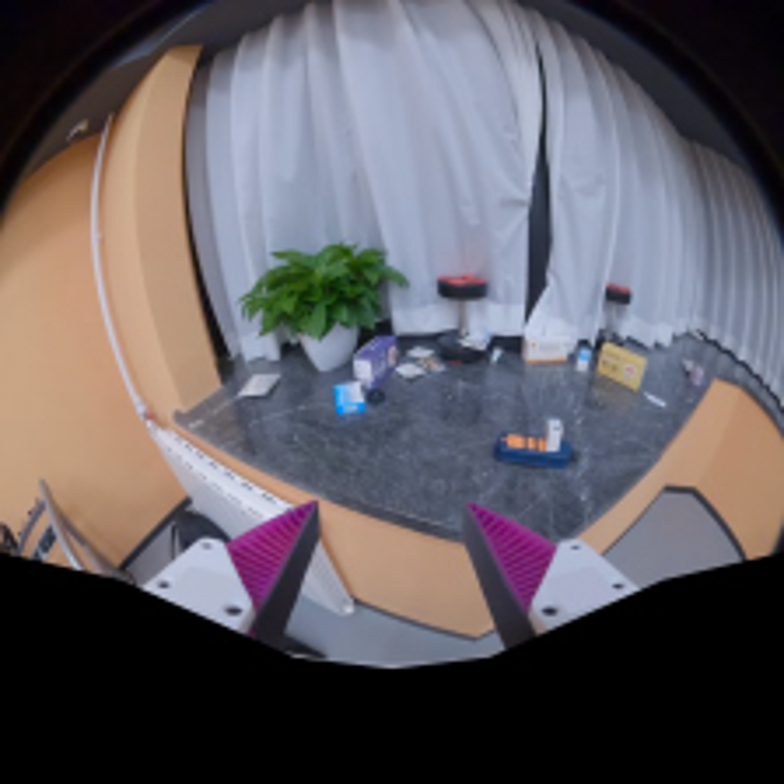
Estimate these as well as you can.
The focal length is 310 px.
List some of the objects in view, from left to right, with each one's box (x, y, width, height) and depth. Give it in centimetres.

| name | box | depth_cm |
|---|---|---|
| white radiator | [147, 420, 207, 196] | 71.4 |
| white curtain | [186, 70, 56, 287] | 80.9 |
| green potted plant | [242, 245, 168, 126] | 78.7 |
| purple box | [354, 336, 45, 52] | 86.4 |
| blue tray | [494, 434, 80, 35] | 58.8 |
| white box | [522, 340, 52, 24] | 95.4 |
| yellow box | [598, 343, 50, 49] | 79.2 |

